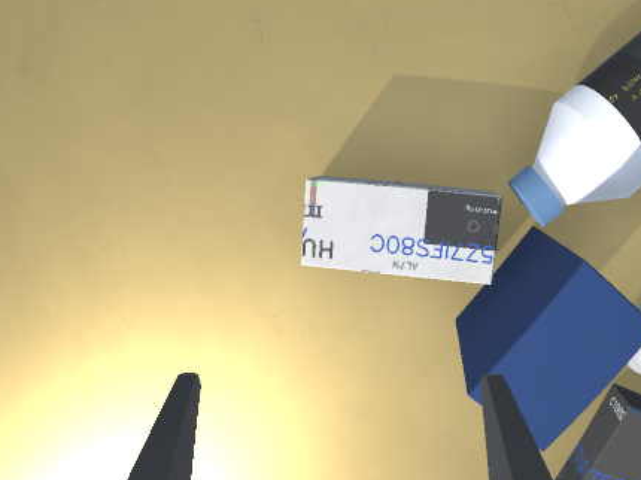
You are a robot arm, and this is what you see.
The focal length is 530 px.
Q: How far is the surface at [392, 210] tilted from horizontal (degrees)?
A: 0
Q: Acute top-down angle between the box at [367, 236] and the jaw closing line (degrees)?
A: 4
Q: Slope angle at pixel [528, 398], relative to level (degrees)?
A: 0
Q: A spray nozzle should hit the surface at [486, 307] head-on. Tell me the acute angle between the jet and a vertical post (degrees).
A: 90
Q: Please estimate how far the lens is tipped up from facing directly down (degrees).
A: 14
